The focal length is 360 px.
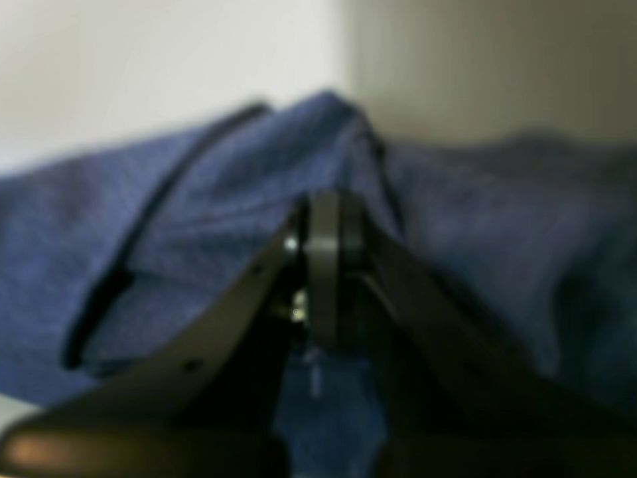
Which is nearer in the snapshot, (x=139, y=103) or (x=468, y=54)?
(x=468, y=54)

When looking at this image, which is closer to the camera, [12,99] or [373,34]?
[373,34]

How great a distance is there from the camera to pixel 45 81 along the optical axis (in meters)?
0.202

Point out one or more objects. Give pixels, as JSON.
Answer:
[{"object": "t-shirt", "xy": [26, 265]}]

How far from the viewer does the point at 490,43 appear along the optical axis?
0.120 metres

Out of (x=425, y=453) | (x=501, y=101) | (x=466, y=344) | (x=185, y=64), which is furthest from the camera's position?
(x=185, y=64)

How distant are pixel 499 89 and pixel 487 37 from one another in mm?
18

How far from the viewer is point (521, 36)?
0.117 m

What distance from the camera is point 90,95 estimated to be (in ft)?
0.624

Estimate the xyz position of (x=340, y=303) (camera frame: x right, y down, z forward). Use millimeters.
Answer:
(6, 17, 96)

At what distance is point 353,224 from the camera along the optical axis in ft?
0.304

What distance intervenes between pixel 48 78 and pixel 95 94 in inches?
1.48

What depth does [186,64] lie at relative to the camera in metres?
0.166

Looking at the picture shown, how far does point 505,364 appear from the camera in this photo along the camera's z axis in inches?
2.26

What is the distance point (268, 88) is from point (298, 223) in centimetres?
8.2

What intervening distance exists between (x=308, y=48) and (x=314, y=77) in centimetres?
1.2

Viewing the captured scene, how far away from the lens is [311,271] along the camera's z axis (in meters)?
0.092

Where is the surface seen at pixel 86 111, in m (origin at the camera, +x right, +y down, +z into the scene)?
(-0.120, -0.066, 0.192)
